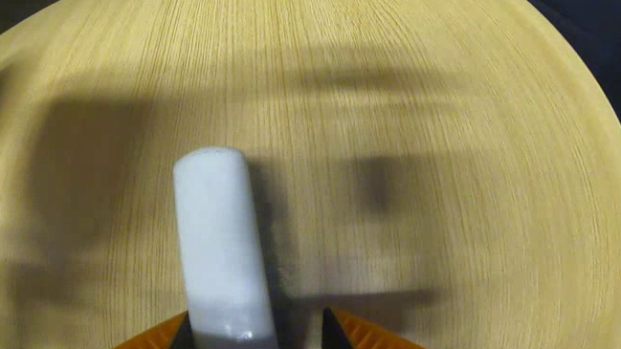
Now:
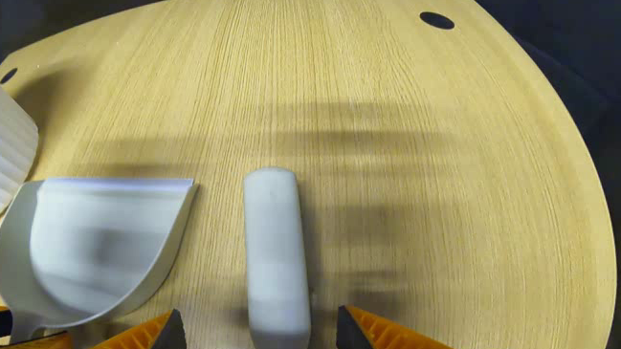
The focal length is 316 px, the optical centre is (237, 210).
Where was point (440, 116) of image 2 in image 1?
[437, 61]
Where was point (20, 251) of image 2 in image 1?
moved
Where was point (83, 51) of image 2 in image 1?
[32, 41]
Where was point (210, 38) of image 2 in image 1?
[158, 3]
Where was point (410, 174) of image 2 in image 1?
[410, 132]
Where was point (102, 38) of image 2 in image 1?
[50, 24]
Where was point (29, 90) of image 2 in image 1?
out of view
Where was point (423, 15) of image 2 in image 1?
out of view
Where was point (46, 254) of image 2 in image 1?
moved
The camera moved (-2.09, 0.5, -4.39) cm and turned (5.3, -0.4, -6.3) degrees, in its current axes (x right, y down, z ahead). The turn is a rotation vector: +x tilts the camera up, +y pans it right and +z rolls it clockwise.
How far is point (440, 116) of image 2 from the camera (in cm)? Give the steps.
Match in image 1: (437, 61)
Lens distortion: too large to triangulate
Depth by eye ≈ 20.4 cm
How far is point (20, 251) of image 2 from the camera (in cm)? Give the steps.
Match in image 1: it moved, so can't triangulate
Depth by eye ≈ 21.6 cm
